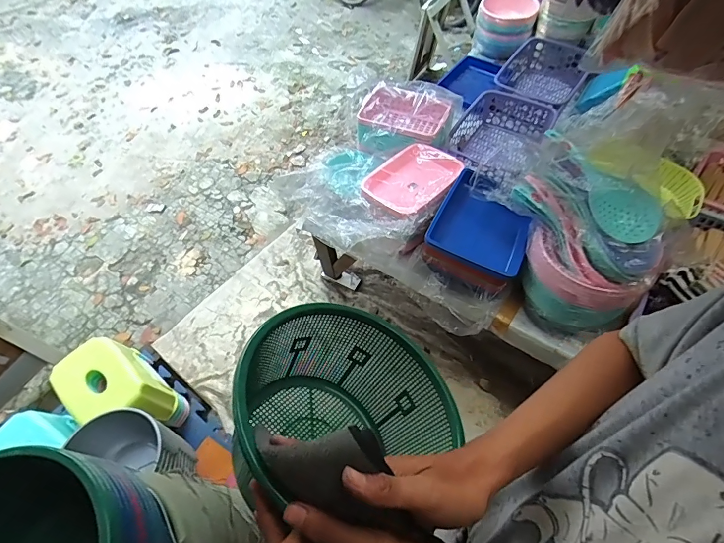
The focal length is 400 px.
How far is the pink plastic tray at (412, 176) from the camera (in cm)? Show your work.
Endpoints: (378, 205), (450, 155)
Actual size ≈ 29.0 cm
Size in the image = √((450 - 378)² + (205 - 155)²) = 88 px
Depth = focal length · actual size / size in the image = 400 · 29.0 / 88 = 131.8 cm
